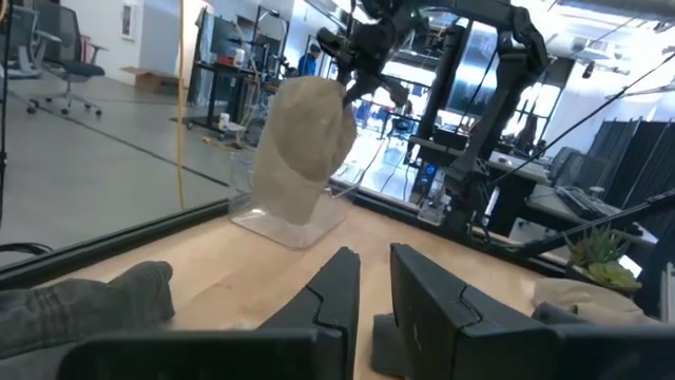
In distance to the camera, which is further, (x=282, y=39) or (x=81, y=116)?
(x=282, y=39)

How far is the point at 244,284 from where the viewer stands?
0.403m

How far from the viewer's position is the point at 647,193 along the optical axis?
384.6cm

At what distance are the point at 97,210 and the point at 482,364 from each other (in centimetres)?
259.3

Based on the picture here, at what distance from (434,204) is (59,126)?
4048 mm

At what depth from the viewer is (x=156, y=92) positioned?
5782mm

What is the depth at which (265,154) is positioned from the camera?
50.3 centimetres

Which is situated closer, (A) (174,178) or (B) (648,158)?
(A) (174,178)

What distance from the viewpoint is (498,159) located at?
1088mm

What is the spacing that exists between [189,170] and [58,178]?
100.3 centimetres

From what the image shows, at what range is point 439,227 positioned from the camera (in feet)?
2.438

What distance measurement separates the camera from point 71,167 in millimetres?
2605

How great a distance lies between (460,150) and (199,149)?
3.489m

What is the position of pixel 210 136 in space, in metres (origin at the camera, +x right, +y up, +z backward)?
(-1.761, 0.772, -4.621)

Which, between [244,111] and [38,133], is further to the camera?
[244,111]

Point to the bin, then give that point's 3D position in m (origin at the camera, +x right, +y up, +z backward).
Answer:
[282, 224], at (-0.093, -0.049, -0.547)

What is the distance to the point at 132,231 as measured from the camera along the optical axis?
0.416 metres

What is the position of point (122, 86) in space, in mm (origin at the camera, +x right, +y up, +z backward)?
(-3519, 1741, -5474)
